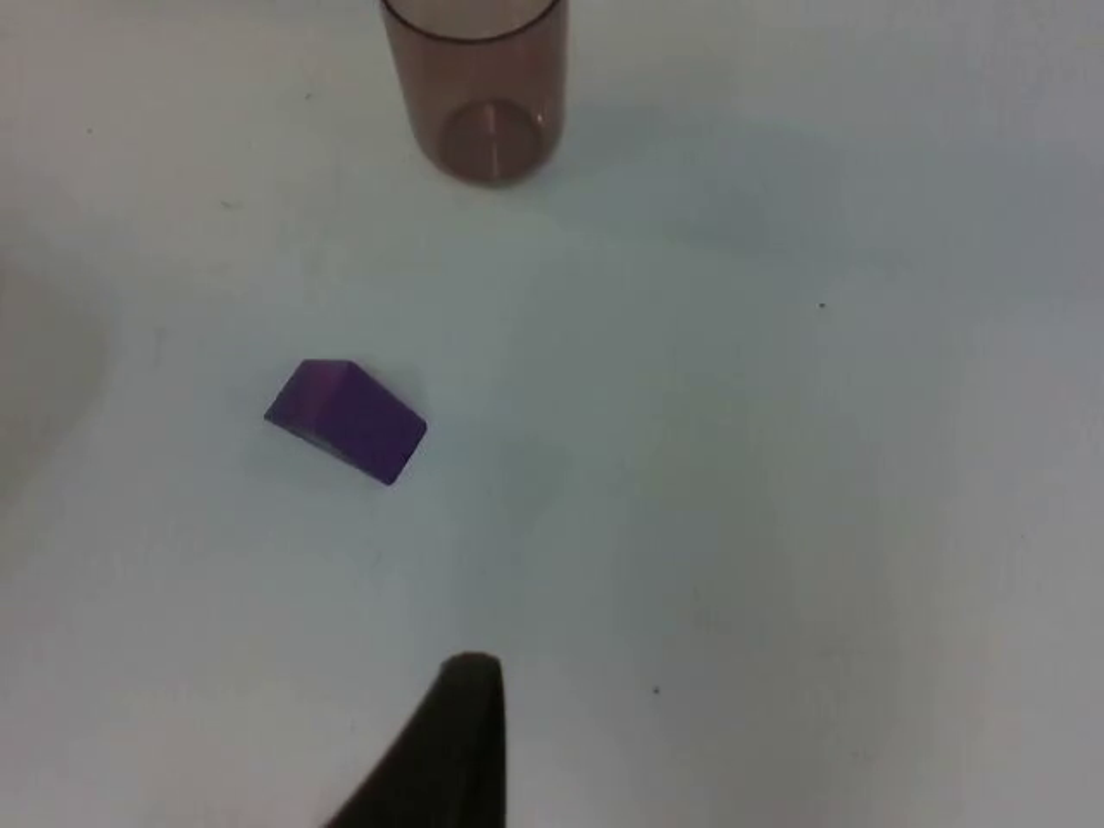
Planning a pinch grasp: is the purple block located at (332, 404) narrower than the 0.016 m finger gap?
no
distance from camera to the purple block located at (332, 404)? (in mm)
Maybe 377 mm.
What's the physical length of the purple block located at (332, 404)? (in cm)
around 5.7 cm
